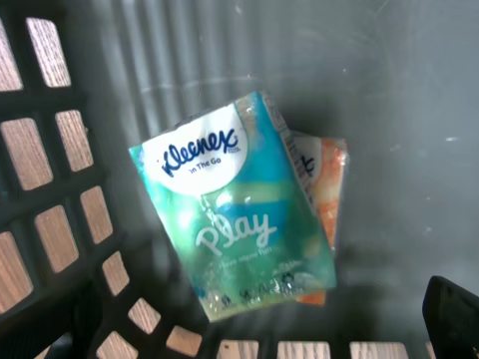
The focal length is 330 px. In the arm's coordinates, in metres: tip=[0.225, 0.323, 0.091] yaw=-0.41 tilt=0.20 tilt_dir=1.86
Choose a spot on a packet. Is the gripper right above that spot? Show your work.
Packet: at (224, 174)
Spot straight below the gripper: (268, 256)
Error right in the image ~ -0.015 m
Error up in the image ~ 0.030 m
Image right, in the arm's axes = (cos(yaw), sin(yaw)) = (cos(-0.41), sin(-0.41)) = (0.917, -0.399)
Image up, in the arm's axes = (-sin(yaw), cos(yaw)) = (0.399, 0.917)
Move = error right * image right + error up * image up = -0.015 * (0.917, -0.399) + 0.030 * (0.399, 0.917) = (-0.002, 0.033) m
New position = tip + move = (0.225, 0.323) + (-0.002, 0.033) = (0.223, 0.356) m
Length of the move = sqrt((-0.002)**2 + 0.033**2) = 0.033 m
Lined up (within 0.02 m)? 0.033 >= 0.02, so no
